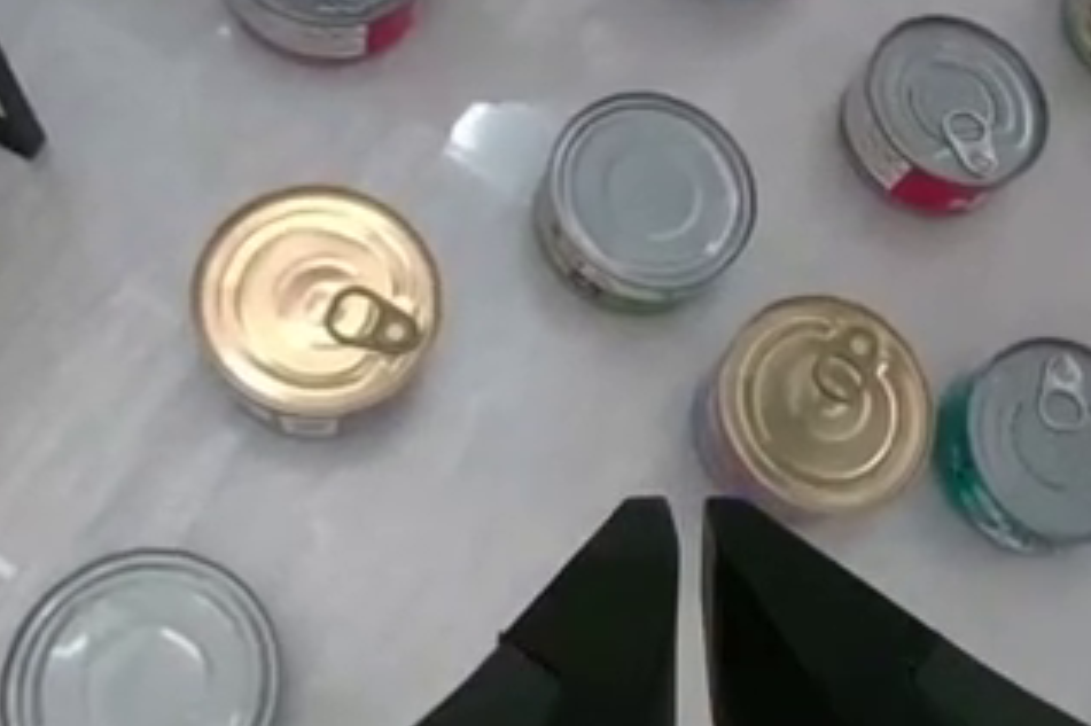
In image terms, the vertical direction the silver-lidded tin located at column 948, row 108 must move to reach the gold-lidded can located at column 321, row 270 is down.
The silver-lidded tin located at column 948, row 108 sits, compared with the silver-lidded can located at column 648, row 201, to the right in the photo.
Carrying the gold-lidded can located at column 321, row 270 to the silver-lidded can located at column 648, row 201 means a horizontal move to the right in the frame.
